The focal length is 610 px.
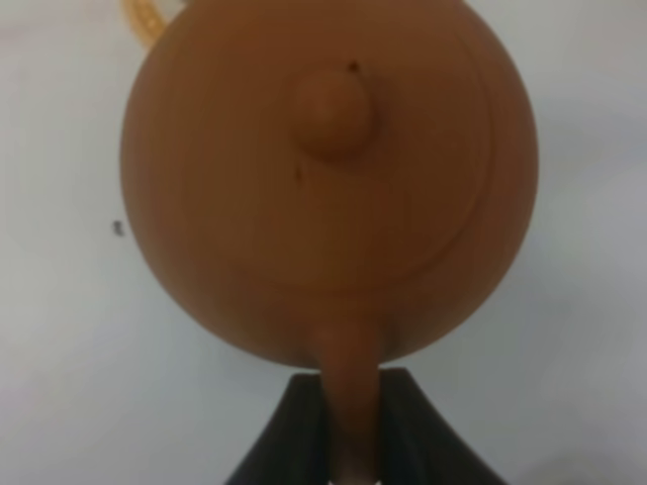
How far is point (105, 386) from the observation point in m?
0.222

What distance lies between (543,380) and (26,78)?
0.228m

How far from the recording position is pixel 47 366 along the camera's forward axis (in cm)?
21.9

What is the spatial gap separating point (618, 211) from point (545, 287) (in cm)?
4.5

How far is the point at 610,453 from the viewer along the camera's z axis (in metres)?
0.254

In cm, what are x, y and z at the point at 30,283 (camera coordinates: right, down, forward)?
(-10.3, 1.3, 21.8)

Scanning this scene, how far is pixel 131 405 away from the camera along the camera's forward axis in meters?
0.224

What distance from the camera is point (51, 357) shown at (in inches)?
8.64

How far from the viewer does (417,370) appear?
0.794ft

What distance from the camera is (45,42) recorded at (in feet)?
0.719

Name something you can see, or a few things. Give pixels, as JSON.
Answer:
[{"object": "brown teapot", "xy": [334, 182]}]

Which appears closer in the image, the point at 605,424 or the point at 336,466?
the point at 336,466

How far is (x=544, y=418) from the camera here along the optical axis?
250mm

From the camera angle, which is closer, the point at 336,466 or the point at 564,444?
the point at 336,466

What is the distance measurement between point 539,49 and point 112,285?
19.2 centimetres

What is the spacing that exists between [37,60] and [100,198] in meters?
0.053

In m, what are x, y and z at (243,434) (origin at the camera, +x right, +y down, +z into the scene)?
(-0.029, 0.071, 0.231)
